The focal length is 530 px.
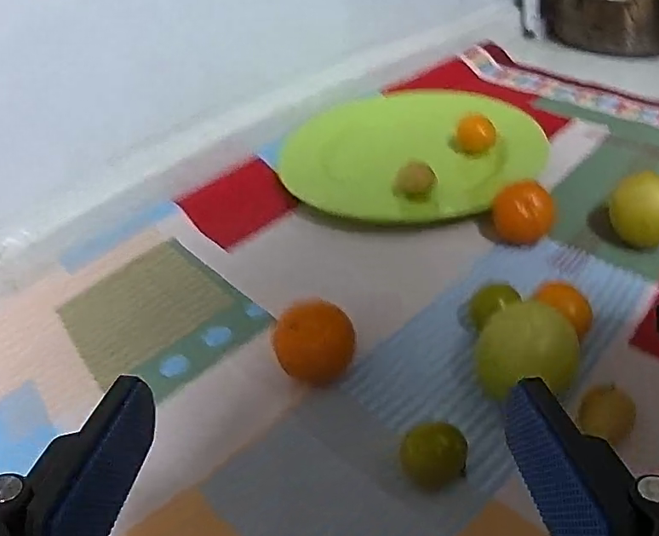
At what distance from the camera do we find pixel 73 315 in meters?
0.33

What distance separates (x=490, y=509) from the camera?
19.1cm

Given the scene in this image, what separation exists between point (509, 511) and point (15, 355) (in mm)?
312

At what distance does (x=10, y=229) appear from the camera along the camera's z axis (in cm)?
34.5

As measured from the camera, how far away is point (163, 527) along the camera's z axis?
206 mm

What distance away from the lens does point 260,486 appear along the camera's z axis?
21.9 centimetres

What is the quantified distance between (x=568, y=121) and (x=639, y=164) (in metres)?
0.10

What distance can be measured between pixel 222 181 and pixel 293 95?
0.368 ft

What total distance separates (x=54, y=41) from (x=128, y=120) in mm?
91

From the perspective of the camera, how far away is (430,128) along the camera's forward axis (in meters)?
0.45

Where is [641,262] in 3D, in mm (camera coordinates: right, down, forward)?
(194, -1, 284)

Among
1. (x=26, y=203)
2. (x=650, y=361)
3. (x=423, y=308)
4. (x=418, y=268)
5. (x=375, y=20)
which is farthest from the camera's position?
(x=375, y=20)

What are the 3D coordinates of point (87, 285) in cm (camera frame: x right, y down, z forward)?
(-17.7, 1.5, 35.4)

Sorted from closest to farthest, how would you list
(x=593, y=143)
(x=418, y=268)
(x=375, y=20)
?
(x=418, y=268), (x=593, y=143), (x=375, y=20)

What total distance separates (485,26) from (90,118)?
50.6 cm

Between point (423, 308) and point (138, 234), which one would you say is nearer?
point (423, 308)

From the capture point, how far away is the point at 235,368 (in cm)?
27.7

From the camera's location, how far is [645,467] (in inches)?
7.30

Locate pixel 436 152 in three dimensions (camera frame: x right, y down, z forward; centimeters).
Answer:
(8.9, -9.6, 42.1)

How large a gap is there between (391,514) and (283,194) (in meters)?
0.27

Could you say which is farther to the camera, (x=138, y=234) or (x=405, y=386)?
(x=138, y=234)

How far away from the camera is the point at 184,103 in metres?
0.41

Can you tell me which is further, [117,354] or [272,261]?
[272,261]
